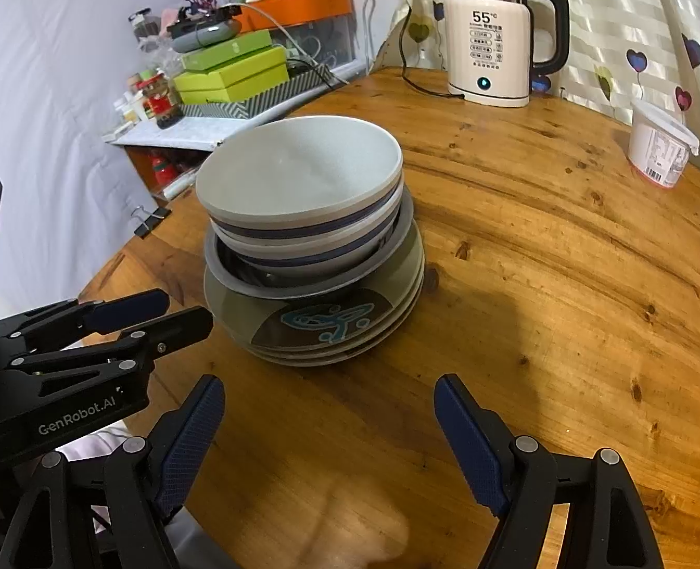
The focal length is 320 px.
<question>I'd like the distance from the camera to the spot at pixel [462, 506]. [cm]</question>
<answer>12.8</answer>
<question>I'm trying to figure out if the spot at pixel [365, 273] or the spot at pixel [144, 426] is closer to the camera. Which?</question>
<answer>spot at pixel [365, 273]</answer>
<question>Please report the distance between the lens and the spot at pixel [471, 212]. [cm]</question>
<answer>25.8</answer>
<question>Does the camera see the spot at pixel [541, 318] at a greater distance than the spot at pixel [388, 466]?</question>
<answer>Yes.</answer>
